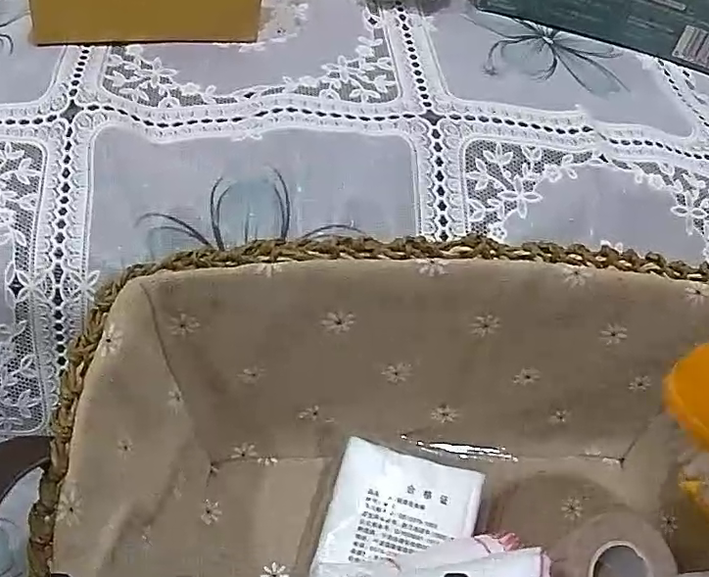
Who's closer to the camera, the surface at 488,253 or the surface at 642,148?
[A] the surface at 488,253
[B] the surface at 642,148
[A]
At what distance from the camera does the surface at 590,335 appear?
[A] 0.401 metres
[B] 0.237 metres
[B]
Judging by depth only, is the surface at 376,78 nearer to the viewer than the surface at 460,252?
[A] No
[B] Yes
[A]
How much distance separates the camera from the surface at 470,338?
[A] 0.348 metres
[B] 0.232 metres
[B]
